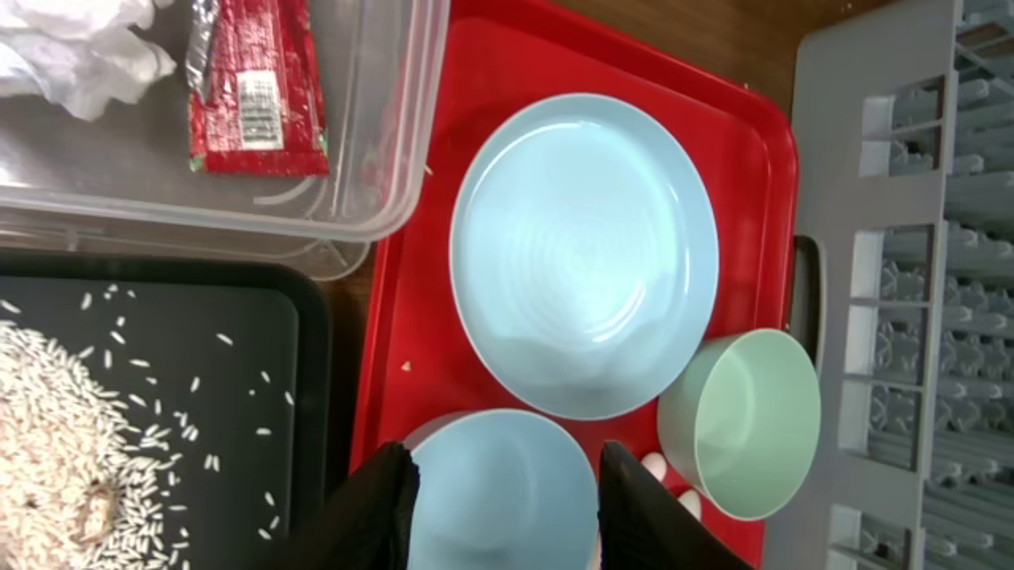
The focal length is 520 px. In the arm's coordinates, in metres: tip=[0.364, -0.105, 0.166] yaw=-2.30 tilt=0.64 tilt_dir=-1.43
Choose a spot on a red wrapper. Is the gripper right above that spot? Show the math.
Red wrapper: at (259, 133)
Where the gripper would land: (350, 361)
Offset right in the image ≈ -0.044 m
Offset up in the image ≈ 0.103 m
Image right, in the arm's axes = (cos(yaw), sin(yaw)) = (cos(-2.30), sin(-2.30)) = (-0.666, -0.746)
Image up, in the arm's axes = (-sin(yaw), cos(yaw)) = (0.746, -0.666)
Move = offset right × image right + offset up × image up = -0.044 × (-0.666, -0.746) + 0.103 × (0.746, -0.666) = (0.106, -0.036) m
New position = tip + move = (0.364, -0.105) + (0.106, -0.036) = (0.470, -0.141) m
Length of the move = √(0.106² + (-0.036)²) = 0.112 m
Lined up (within 0.02 m)? 0.112 ≥ 0.02, so no
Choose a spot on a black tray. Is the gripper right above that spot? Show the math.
Black tray: at (251, 301)
Where the gripper would land: (350, 361)
Offset right in the image ≈ -0.045 m
Offset up in the image ≈ 0.029 m
Image right, in the arm's axes = (cos(yaw), sin(yaw)) = (cos(-2.30), sin(-2.30)) = (-0.666, -0.746)
Image up, in the arm's axes = (-sin(yaw), cos(yaw)) = (0.746, -0.666)
Move = offset right × image right + offset up × image up = -0.045 × (-0.666, -0.746) + 0.029 × (0.746, -0.666) = (0.052, 0.014) m
New position = tip + move = (0.364, -0.105) + (0.052, 0.014) = (0.416, -0.091) m
Length of the move = √(0.052² + 0.014²) = 0.054 m
Lined up (within 0.02 m)? 0.054 ≥ 0.02, so no
